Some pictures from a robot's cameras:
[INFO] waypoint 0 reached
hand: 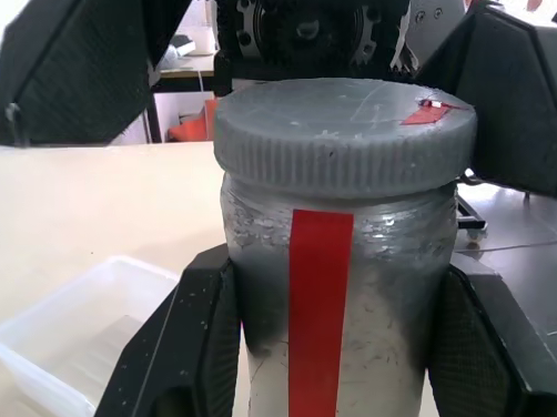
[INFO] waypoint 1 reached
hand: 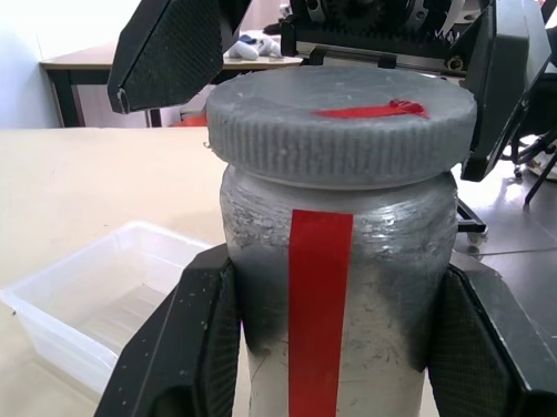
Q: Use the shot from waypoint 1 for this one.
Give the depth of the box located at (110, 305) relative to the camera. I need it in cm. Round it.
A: about 30cm
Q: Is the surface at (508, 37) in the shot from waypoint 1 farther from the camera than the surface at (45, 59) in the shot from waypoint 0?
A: yes
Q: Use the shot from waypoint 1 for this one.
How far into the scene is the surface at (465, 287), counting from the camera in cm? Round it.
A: about 7cm
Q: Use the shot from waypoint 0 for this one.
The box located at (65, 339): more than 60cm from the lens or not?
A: no
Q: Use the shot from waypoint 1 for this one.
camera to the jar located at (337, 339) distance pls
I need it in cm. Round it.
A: about 7cm
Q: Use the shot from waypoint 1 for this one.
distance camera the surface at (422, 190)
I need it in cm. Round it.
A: about 7cm
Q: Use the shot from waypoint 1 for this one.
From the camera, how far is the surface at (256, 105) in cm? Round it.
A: about 7cm
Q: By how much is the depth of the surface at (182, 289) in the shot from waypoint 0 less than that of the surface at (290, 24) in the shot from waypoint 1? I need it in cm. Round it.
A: 8cm
